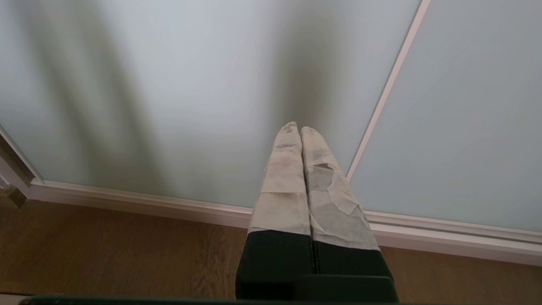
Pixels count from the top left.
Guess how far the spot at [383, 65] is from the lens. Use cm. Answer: about 44.3 cm
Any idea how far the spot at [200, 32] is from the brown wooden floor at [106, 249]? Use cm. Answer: about 60.3 cm
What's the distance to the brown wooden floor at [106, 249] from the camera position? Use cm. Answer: about 73.4 cm
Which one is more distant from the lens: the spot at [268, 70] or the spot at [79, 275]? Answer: the spot at [79, 275]
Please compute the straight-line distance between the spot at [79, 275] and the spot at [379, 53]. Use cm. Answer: about 79.5 cm
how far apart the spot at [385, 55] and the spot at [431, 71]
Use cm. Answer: about 7.8 cm
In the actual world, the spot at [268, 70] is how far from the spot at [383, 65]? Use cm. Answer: about 17.8 cm
